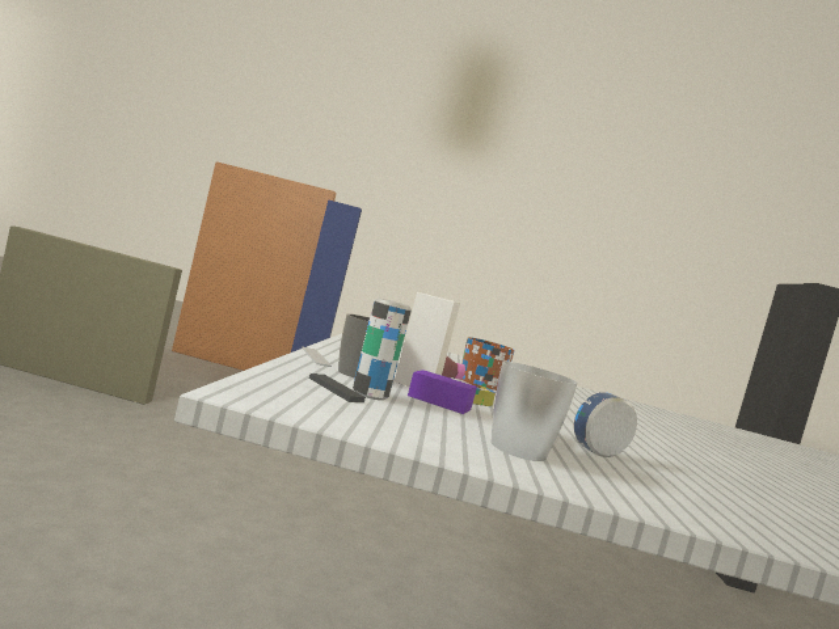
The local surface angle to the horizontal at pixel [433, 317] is 90 deg.
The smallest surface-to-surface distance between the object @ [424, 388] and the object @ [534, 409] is 0.09 meters.
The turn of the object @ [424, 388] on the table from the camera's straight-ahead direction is 71 deg.
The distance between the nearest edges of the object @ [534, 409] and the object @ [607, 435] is 0.07 meters.
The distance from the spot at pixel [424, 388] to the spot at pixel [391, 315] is 0.14 meters.
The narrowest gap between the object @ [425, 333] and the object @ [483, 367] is 0.17 meters.
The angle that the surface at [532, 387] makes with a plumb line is 2 deg.
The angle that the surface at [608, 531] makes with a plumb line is 0 deg.
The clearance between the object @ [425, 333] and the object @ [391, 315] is 0.11 meters.
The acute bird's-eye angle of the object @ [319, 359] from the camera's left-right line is 67 deg.
